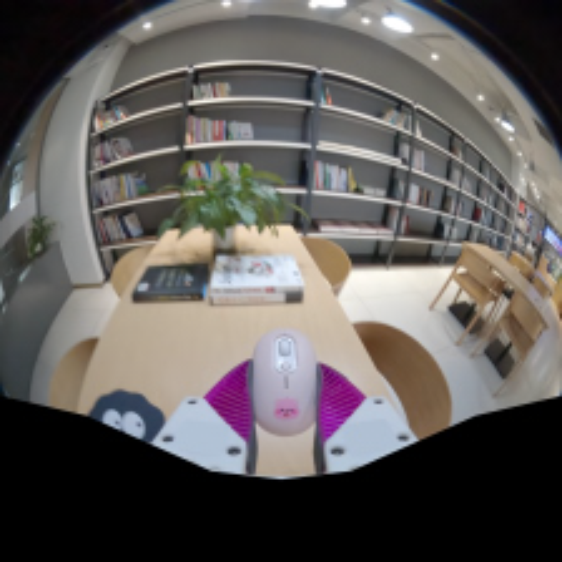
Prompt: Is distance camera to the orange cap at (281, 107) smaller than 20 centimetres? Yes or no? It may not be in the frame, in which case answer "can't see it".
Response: can't see it

Prompt: How far do you reckon the green potted plant at (232, 196) is from pixel (131, 219)? (in cm)
It may not be in the frame, in which case answer "can't see it".
Response: Approximately 186.0 centimetres

Prompt: Which is closest to the camera between pixel (362, 232) and the book at (257, 277)? It may not be in the frame, in which case answer "can't see it".
Response: The book at (257, 277)

Prompt: Locate any wooden worktop and estimate the distance from the camera (cm). It may not be in the frame, in which case answer "can't see it".
Response: (189, 339), 48.5 centimetres

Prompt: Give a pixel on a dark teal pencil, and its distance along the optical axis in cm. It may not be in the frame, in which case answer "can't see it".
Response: can't see it

